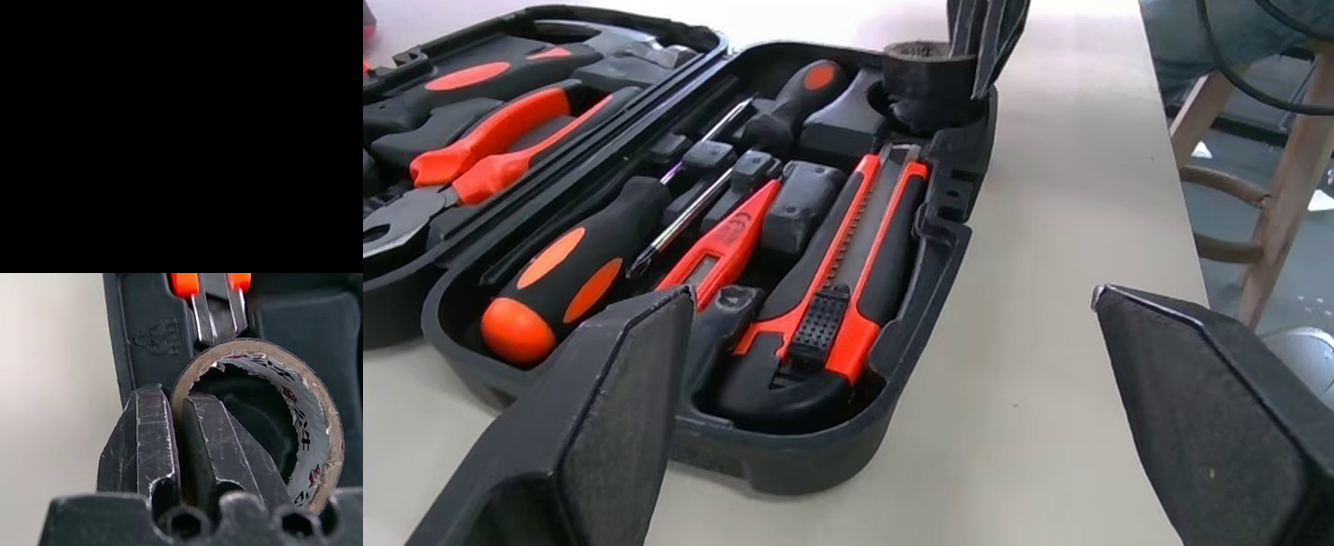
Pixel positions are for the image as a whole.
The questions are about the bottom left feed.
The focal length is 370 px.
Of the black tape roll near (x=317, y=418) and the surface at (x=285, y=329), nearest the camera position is the black tape roll near (x=317, y=418).
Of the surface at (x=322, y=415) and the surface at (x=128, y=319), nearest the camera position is the surface at (x=322, y=415).
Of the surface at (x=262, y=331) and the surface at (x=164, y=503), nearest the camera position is the surface at (x=164, y=503).
